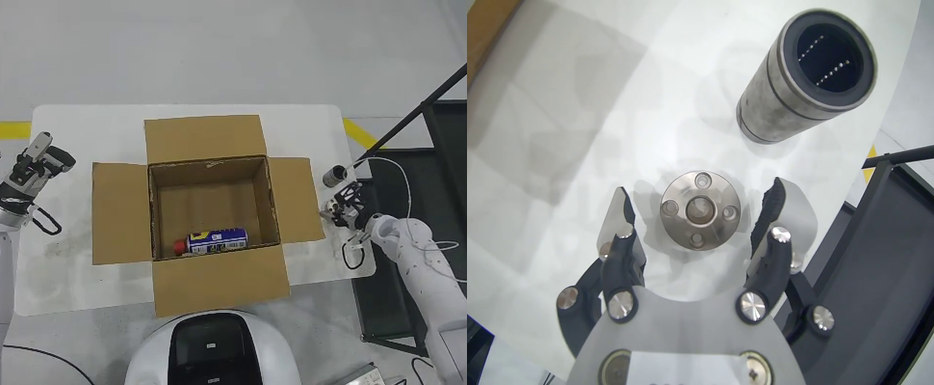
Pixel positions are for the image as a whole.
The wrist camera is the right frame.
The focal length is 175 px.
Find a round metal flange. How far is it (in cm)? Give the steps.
Location: (701, 210)
Edges: (660, 210), (740, 210)
Apparent size = 740 - 660 = 80 px
Real size ≈ 5.2 cm
Distance from the camera = focal length * real size / apparent size = 175 * 5.2 / 80 = 11.4 cm
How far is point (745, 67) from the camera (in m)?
0.139
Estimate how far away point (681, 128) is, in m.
0.140
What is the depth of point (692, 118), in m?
0.140
